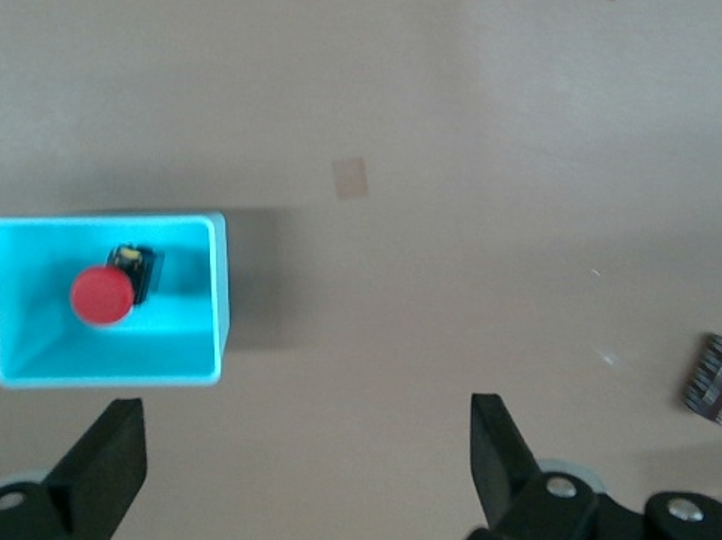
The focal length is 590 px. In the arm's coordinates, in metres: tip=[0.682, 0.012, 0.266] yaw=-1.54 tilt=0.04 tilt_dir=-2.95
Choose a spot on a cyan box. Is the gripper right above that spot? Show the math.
Cyan box: pixel (215, 300)
Going straight down, the gripper lands at: (331, 229)
Gap right in the image ≈ -0.073 m
Gap up in the image ≈ -0.031 m
Image right, in the arm's axes = (cos(yaw), sin(yaw)) = (cos(-1.54), sin(-1.54)) = (0.031, -1.000)
Image up, in the arm's axes = (-sin(yaw), cos(yaw)) = (1.000, 0.031)
Move = gap right · image right + gap up · image up = -0.073 · (0.031, -1.000) + (-0.031) · (1.000, 0.031) = (-0.033, 0.072) m
New position = tip + move = (0.682, 0.012) + (-0.033, 0.072) = (0.649, 0.084) m
Length of the move = √((-0.033)² + 0.072²) = 0.079 m
Lined up (within 0.02 m)? 0.079 ≥ 0.02, so no
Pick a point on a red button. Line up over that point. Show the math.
Red button: pixel (103, 297)
Going straight down, the gripper lands at: (331, 229)
Gap right in the image ≈ -0.139 m
Gap up in the image ≈ -0.024 m
Image right, in the arm's axes = (cos(yaw), sin(yaw)) = (cos(-1.54), sin(-1.54)) = (0.031, -1.000)
Image up, in the arm's axes = (-sin(yaw), cos(yaw)) = (1.000, 0.031)
Move = gap right · image right + gap up · image up = -0.139 · (0.031, -1.000) + (-0.024) · (1.000, 0.031) = (-0.028, 0.138) m
New position = tip + move = (0.682, 0.012) + (-0.028, 0.138) = (0.654, 0.150) m
Length of the move = √((-0.028)² + 0.138²) = 0.141 m
Lined up already (within 0.02 m)? 0.141 ≥ 0.02, so no
